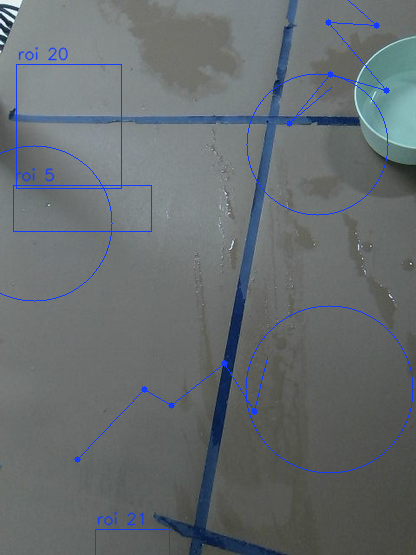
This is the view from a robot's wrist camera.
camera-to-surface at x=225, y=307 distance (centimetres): 38.0
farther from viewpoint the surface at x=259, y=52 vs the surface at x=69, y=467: surface at x=259, y=52
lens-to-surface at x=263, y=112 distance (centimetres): 43.3
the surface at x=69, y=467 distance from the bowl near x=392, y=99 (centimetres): 46.7
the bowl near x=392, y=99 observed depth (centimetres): 39.6
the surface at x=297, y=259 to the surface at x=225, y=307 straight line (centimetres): 8.1
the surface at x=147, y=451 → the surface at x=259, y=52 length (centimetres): 43.6
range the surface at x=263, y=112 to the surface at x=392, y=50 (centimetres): 13.2
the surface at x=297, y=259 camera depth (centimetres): 37.8
